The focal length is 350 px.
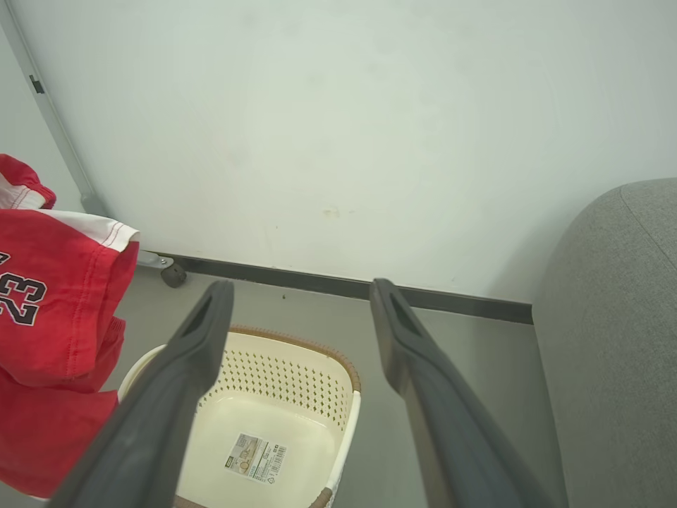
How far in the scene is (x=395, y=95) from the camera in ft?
1.715

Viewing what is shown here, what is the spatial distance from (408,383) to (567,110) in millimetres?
523

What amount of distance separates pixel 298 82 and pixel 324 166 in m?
0.135

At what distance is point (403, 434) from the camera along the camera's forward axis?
0.495m

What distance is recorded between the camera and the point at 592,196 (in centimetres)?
51.2

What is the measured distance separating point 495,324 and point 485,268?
0.382 ft

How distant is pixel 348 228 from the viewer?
26.35 inches

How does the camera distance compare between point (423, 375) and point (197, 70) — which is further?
point (197, 70)

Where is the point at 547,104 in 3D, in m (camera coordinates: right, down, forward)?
(0.269, -0.191, 0.472)

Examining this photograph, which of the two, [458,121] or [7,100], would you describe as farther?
[7,100]

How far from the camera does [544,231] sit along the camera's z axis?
0.561 m

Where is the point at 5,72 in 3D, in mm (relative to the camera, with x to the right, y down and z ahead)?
(-639, -352, 624)

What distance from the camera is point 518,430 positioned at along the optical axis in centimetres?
48.7

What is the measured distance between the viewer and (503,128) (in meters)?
0.503

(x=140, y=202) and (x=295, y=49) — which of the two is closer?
(x=295, y=49)

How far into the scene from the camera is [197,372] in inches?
3.09

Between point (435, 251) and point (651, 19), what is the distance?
389 mm

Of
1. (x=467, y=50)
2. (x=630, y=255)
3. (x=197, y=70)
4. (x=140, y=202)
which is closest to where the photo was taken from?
(x=630, y=255)

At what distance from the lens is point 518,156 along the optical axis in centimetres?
51.5

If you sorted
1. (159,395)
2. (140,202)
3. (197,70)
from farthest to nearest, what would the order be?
1. (140,202)
2. (197,70)
3. (159,395)

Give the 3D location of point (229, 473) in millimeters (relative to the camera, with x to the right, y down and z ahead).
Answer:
(-155, 313, 460)

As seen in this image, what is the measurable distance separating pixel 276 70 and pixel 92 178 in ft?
1.883

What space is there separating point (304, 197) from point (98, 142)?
0.494m
